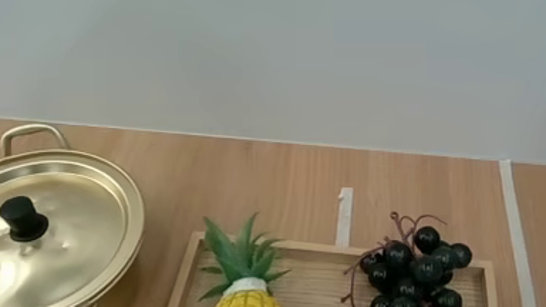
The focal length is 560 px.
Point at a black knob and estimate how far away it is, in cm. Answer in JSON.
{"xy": [29, 225], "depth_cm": 39.6}
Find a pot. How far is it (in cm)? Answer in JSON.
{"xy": [16, 259], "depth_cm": 39.4}
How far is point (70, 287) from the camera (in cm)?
38.6
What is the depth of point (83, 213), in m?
0.424
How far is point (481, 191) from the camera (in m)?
0.559
